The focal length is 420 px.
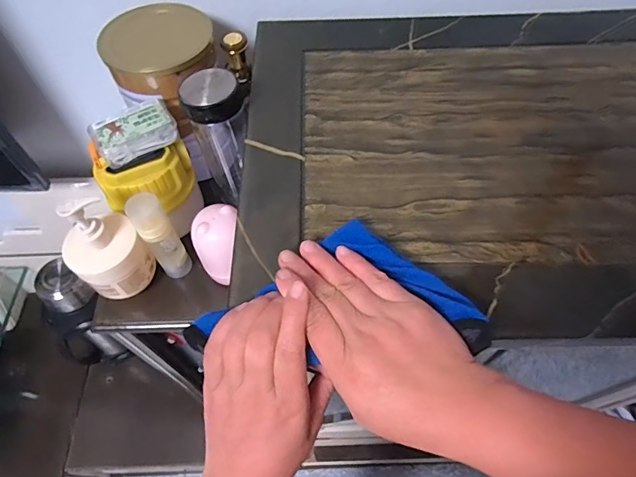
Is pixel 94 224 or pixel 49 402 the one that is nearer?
pixel 94 224

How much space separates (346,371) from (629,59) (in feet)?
1.643

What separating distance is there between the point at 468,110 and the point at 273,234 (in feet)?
0.859

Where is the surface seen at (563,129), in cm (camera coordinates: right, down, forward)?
(25.7, -11.4, 44.8)

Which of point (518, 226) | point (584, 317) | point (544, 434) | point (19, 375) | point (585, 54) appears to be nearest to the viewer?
point (544, 434)

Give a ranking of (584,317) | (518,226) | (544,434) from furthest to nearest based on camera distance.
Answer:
(518,226) > (584,317) > (544,434)

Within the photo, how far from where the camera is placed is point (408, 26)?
1.780 ft

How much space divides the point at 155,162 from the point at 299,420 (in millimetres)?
310

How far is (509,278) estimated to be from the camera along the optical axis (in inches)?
13.95

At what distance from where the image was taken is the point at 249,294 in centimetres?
34.7

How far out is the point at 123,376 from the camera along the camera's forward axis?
42.92 inches

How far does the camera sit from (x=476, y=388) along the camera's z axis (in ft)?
0.927

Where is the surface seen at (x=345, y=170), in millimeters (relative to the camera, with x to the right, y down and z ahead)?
(26, -67, 419)

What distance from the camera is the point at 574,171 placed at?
1.370ft

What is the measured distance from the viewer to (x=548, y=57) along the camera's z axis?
0.510 metres

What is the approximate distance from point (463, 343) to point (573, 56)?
0.409 m

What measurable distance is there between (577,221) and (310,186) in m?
0.246

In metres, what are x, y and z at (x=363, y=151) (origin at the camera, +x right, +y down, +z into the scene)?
(0.046, -0.089, 0.431)

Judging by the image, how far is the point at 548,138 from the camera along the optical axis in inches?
17.46

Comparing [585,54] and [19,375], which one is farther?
[19,375]

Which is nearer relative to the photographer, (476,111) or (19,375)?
(476,111)

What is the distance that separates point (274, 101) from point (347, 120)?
0.084 m

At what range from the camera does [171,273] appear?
51.3 cm
